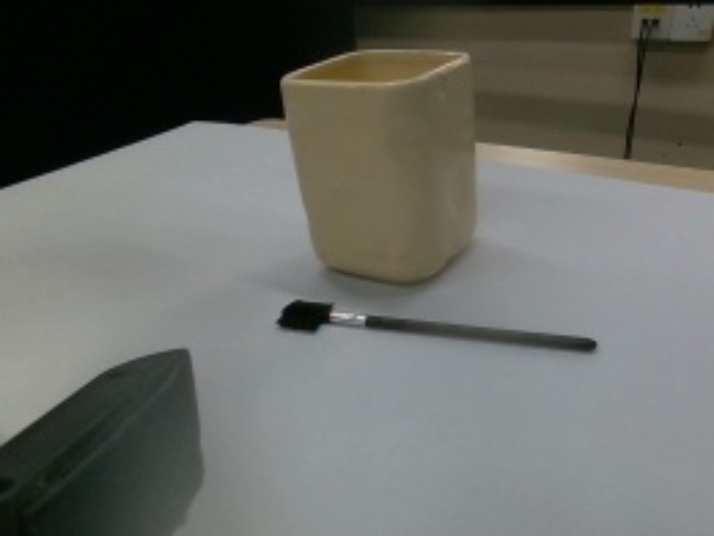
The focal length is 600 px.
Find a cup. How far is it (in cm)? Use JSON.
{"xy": [380, 103], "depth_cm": 27.6}
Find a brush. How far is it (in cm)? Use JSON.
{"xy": [306, 314], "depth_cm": 31.7}
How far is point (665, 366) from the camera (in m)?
0.264
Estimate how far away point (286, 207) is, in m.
0.449
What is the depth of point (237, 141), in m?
0.606
